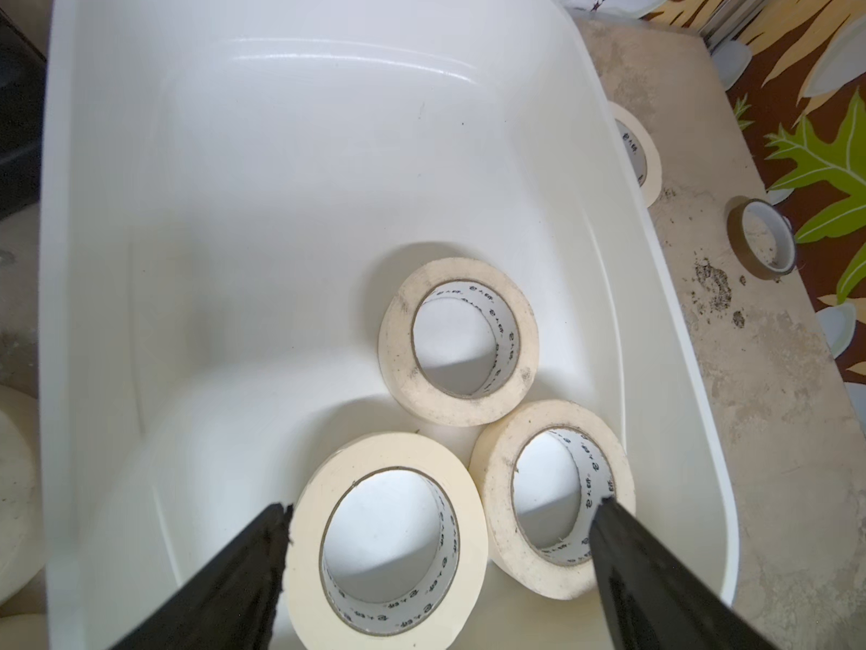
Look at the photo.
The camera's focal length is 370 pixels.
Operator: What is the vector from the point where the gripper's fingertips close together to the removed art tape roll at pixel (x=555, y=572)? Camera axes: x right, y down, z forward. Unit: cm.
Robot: (6.7, 9.7, 13.2)
